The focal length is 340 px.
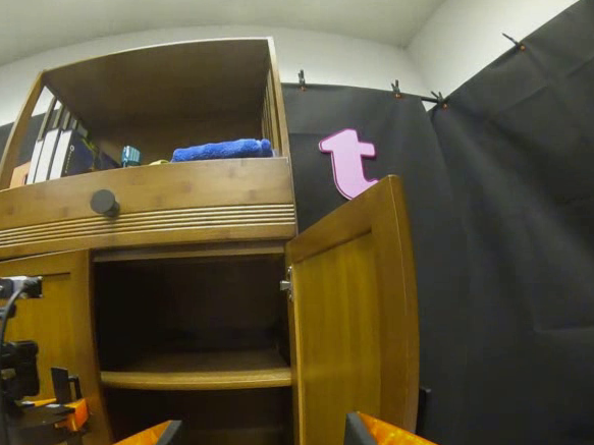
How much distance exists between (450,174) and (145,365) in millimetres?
1225

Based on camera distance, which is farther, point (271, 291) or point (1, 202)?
point (271, 291)

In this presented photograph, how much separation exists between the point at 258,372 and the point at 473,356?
83.3cm

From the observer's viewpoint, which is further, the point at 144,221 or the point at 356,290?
the point at 144,221

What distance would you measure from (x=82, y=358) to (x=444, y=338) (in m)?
1.01

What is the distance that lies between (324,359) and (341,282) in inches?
4.49

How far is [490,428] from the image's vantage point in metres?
0.75

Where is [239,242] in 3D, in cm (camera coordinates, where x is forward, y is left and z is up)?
(47.0, 8.3, -3.3)

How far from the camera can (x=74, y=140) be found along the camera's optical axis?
1.900 ft

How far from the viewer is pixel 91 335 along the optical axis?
0.37m

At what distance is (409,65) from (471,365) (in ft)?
7.32

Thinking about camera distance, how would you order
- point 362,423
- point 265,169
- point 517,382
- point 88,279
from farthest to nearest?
point 517,382
point 265,169
point 88,279
point 362,423

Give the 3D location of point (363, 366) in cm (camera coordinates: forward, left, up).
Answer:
(24.8, -6.0, -13.5)

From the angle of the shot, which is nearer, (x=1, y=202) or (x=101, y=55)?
(x=1, y=202)

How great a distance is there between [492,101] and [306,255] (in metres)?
1.14

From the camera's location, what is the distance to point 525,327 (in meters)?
0.80

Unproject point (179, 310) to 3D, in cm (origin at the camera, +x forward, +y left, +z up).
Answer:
(77.5, 30.3, -25.2)

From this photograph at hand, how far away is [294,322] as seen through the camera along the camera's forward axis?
440mm

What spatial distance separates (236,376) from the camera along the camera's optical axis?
1.500ft

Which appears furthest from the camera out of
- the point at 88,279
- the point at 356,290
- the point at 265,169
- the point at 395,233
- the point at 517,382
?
the point at 517,382

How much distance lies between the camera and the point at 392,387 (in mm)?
197

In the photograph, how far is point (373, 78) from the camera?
1.46m

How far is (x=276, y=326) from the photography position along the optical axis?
0.80 meters
